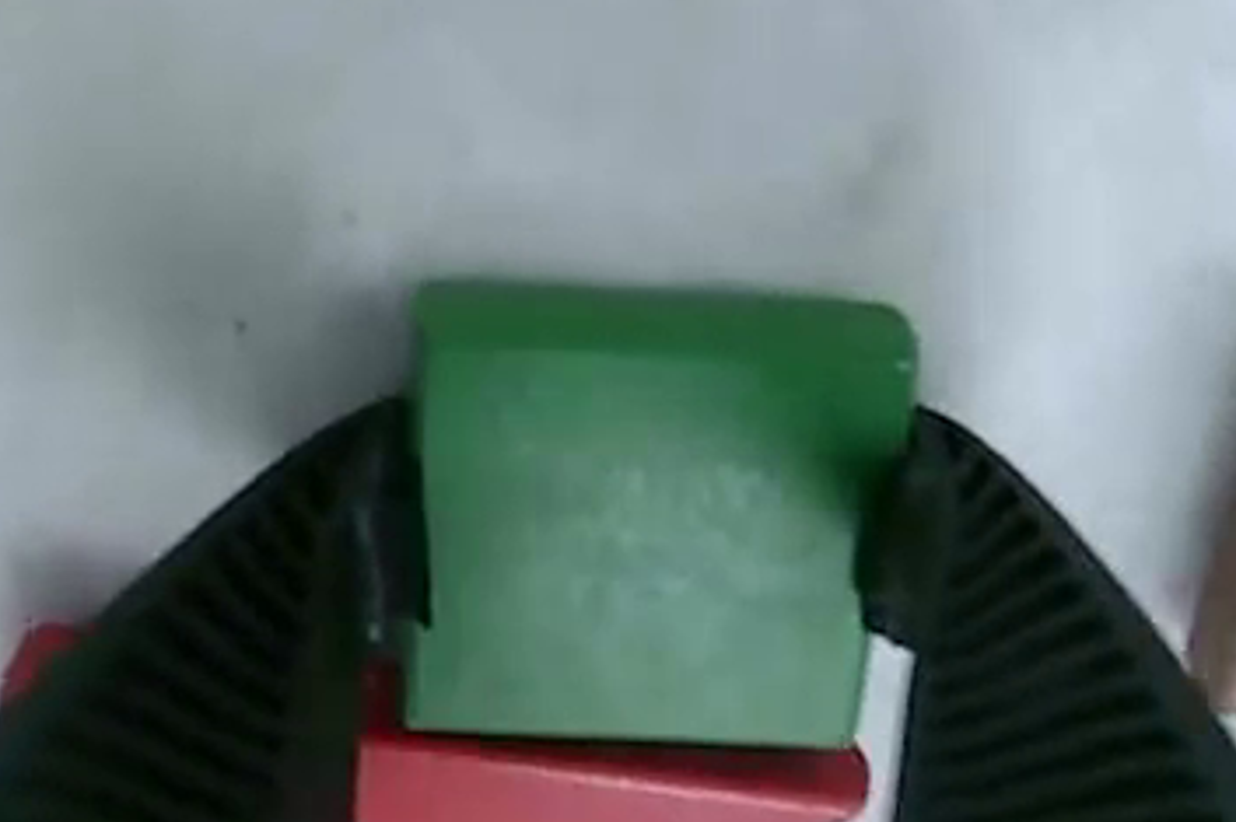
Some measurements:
Is the green square small enough across to fit a 0.01m opening? (Y/N)
N.
Depth of the green square from the viewer in m? Digits only.
0.114
